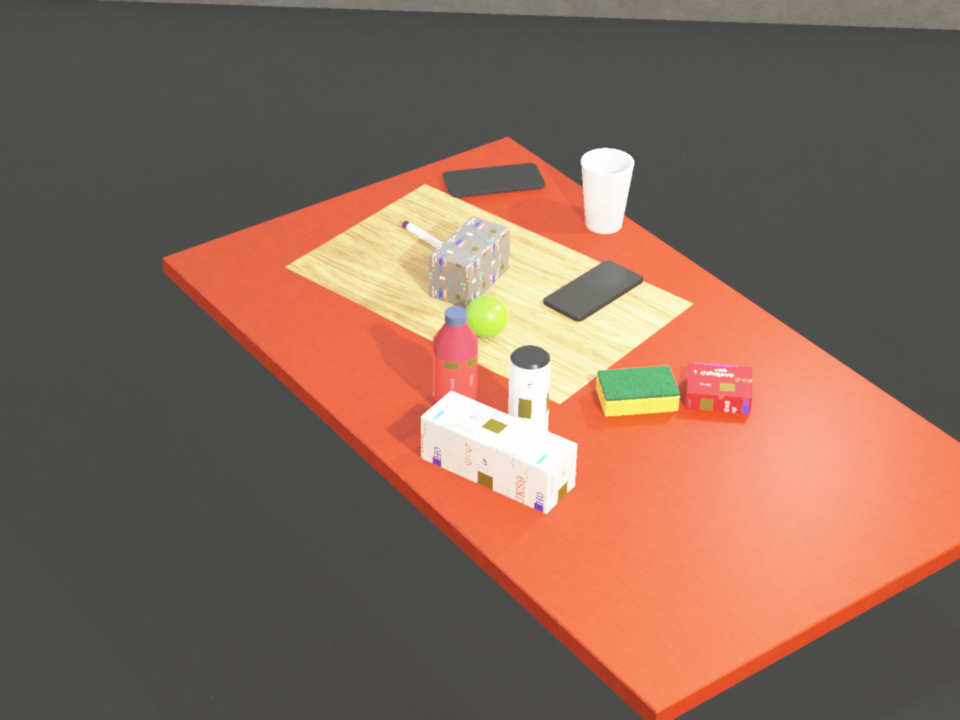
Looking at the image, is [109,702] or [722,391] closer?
[722,391]

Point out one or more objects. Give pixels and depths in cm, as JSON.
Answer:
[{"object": "cup", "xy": [605, 188], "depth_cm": 297.8}, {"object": "box", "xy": [719, 388], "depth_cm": 266.7}]

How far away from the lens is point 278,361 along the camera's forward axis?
2.749 meters

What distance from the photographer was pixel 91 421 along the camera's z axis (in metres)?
4.111

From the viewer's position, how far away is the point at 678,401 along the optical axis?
265.9 cm

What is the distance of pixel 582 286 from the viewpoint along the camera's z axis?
2.900 metres

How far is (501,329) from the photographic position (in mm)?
2784

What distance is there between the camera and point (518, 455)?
2474 mm

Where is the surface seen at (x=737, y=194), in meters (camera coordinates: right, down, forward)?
(0.647, -0.416, 4.905)

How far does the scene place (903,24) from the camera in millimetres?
5675

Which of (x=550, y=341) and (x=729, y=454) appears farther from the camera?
(x=550, y=341)

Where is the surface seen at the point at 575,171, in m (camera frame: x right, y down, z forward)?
(0.244, -0.481, 4.984)

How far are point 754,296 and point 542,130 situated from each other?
2.967 feet

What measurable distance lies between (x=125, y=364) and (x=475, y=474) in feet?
6.281

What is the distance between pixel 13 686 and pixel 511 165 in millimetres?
1297

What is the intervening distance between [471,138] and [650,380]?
99.54 inches

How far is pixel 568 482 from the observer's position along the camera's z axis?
2.515 m

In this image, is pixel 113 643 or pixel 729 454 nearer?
pixel 729 454
